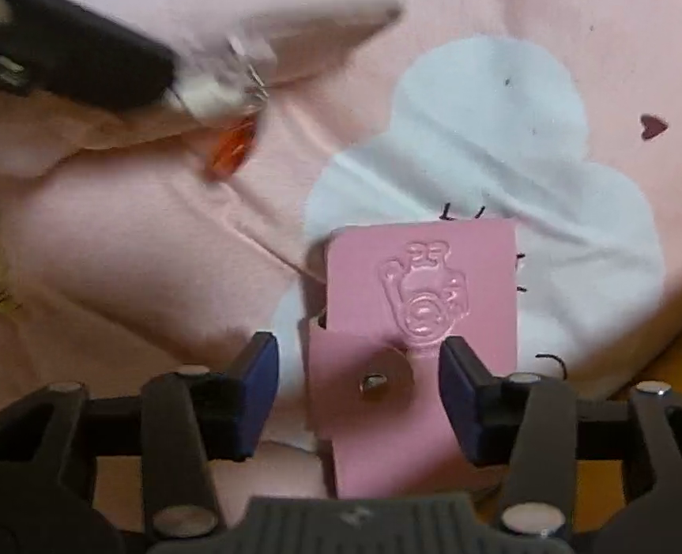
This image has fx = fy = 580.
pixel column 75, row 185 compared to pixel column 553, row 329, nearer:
Pixel column 75, row 185
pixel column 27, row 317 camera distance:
168 millimetres
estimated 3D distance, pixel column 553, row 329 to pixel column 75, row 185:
178 millimetres
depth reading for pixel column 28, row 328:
167 millimetres
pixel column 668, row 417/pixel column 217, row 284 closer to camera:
Pixel column 668, row 417
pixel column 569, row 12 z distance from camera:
191 millimetres
